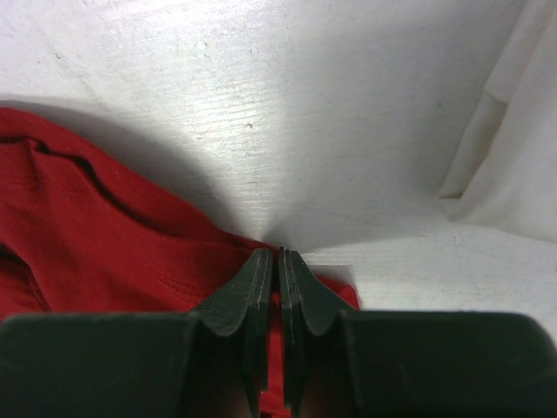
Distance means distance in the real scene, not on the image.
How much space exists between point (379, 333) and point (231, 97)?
94mm

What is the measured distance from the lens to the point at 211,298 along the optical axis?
0.09m

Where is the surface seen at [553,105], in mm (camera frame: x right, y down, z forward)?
(61, -22, 74)

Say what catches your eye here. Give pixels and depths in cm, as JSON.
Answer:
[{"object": "white shirt", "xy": [513, 131], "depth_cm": 8.2}]

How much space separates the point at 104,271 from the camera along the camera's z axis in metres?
0.17

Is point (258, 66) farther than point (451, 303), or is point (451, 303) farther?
point (451, 303)

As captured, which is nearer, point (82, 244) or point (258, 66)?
point (258, 66)

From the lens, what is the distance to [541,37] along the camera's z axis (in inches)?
2.90

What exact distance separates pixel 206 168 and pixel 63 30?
0.200 feet

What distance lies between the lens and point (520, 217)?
0.10 metres

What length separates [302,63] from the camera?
0.326 feet

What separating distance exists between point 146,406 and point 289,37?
9.4 centimetres

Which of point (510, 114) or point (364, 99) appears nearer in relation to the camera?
point (510, 114)

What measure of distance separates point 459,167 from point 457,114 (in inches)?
0.69

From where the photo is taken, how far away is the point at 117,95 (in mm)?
115

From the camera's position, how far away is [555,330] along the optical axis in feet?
0.53

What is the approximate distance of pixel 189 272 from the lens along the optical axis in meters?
0.15

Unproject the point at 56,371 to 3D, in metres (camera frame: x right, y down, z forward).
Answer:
(-0.019, 0.014, 0.030)
